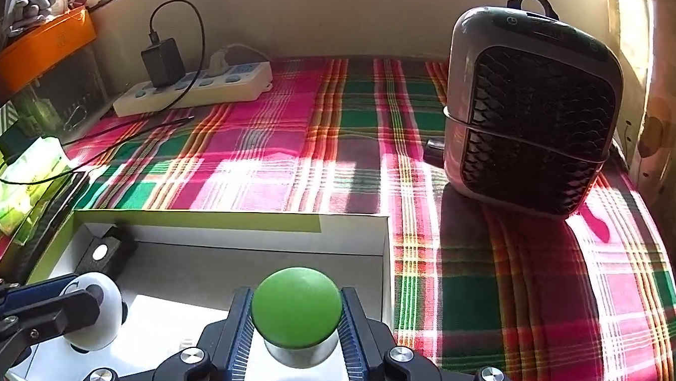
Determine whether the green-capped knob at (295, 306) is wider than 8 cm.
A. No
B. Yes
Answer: A.
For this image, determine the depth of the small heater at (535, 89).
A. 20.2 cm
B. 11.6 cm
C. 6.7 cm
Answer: B.
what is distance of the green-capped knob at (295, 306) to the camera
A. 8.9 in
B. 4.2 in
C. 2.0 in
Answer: B.
